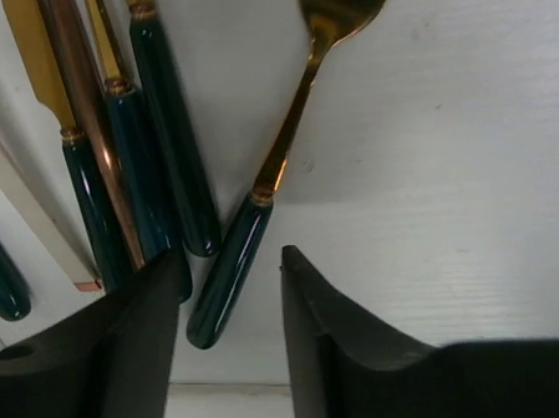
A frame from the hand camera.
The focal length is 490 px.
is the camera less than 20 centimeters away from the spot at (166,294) yes
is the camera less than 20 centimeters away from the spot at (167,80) yes
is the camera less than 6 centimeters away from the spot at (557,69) no
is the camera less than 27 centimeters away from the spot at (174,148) yes
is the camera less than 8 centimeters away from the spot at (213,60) no
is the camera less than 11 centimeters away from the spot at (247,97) no
